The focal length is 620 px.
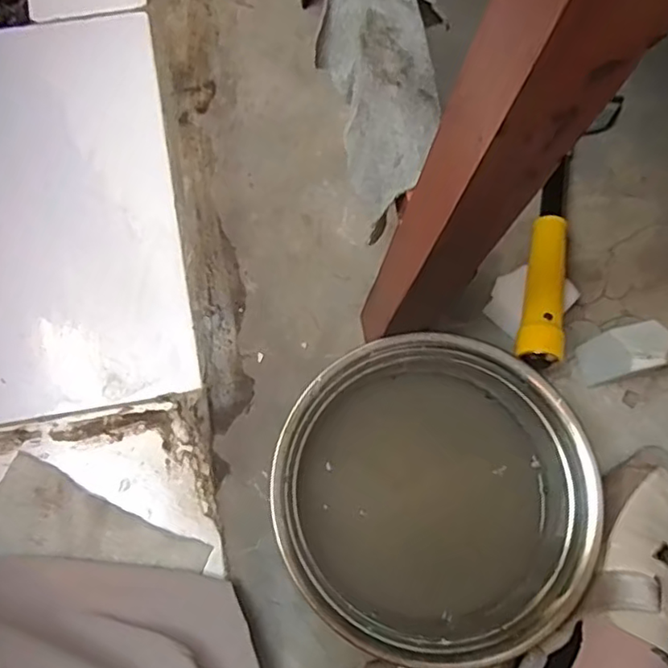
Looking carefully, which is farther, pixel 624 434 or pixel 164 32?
pixel 164 32

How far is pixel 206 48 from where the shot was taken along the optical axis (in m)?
0.614

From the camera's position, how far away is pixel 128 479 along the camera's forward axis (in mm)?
497

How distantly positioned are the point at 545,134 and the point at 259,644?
417mm

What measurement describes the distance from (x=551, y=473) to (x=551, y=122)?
33.8 centimetres

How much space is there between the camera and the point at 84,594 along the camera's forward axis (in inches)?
17.92

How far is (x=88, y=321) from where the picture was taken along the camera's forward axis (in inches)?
20.56

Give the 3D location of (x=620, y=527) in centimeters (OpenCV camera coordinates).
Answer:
(20.8, 14.3, 46.6)

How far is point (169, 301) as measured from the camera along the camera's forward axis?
53.7cm

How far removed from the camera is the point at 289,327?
0.546m

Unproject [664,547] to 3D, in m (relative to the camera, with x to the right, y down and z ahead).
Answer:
(0.238, 0.157, 0.464)

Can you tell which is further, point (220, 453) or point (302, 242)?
point (302, 242)

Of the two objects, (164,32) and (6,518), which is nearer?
(6,518)

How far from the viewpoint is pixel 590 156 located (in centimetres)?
60.4

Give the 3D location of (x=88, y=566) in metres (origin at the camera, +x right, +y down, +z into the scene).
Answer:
(-0.196, 0.186, 0.469)

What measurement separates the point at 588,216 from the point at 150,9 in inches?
18.54

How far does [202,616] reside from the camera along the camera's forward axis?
0.449 metres

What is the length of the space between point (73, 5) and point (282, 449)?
1.630 ft

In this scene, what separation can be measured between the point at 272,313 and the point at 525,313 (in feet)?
0.696

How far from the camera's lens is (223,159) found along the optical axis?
0.583 m

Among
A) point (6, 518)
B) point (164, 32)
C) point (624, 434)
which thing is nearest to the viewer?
point (6, 518)

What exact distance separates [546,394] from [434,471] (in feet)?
0.339

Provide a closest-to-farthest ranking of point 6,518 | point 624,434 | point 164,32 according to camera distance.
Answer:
point 6,518 → point 624,434 → point 164,32
